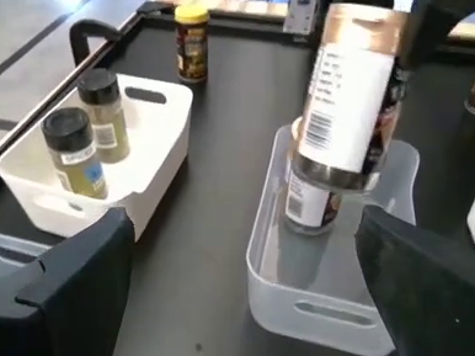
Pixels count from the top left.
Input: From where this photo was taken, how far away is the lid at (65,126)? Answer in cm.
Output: ~38 cm.
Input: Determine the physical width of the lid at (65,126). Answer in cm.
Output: ~4 cm.
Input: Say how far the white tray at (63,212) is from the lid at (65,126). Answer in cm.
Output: ~8 cm.
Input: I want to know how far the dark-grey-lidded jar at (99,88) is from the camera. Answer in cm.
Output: ~43 cm.
